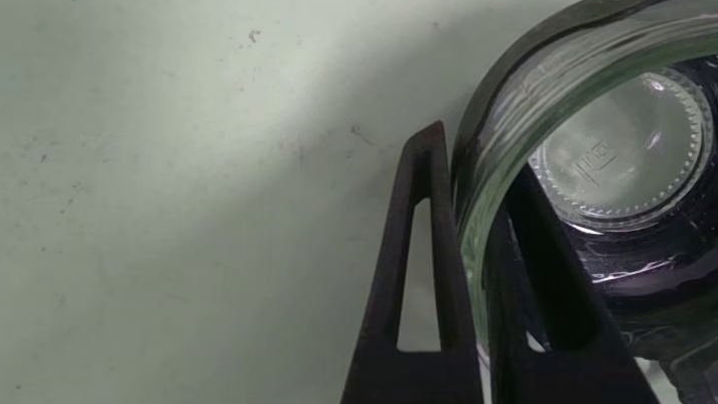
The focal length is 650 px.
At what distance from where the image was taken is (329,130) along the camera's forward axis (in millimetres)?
149

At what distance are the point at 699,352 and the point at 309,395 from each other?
0.088m

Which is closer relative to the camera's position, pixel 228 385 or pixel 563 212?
pixel 563 212

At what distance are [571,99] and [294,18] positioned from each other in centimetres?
6.7

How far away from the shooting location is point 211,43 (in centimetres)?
14.6

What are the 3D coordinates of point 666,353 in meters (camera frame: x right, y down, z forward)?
(0.065, 0.032, 0.135)

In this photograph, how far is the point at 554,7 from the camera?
0.480 ft

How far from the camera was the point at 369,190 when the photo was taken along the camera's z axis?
0.496 feet

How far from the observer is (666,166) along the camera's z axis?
0.135 meters

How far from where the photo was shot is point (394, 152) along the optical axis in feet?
0.493

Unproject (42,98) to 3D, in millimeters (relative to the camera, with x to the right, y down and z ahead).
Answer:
(-70, -23, 148)

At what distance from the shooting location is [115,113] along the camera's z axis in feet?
0.486

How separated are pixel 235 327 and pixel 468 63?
8.2 centimetres

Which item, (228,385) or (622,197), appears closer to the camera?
(622,197)

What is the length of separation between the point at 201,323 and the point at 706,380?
0.113m

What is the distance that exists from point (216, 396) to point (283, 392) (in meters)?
0.016

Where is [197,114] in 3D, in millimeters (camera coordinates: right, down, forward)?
(-36, -20, 148)

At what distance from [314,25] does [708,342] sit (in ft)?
0.361

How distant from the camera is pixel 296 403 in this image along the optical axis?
158mm

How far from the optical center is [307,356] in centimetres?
15.6
